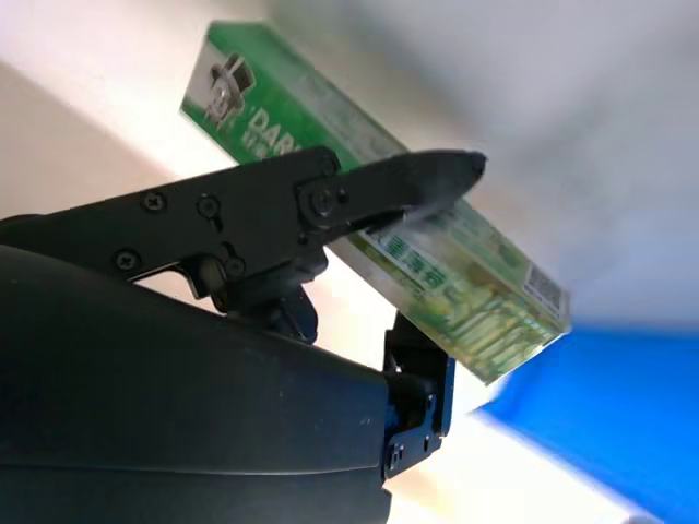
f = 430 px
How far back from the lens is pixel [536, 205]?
17.0 cm, roughly.
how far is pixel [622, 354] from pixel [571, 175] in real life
9.9 cm or so.
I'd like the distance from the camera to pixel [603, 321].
Close to 21.0 cm.
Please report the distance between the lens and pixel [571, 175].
Roughly 15.0 cm.
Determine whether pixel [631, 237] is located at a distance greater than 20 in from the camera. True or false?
false
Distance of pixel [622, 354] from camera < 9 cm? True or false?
false
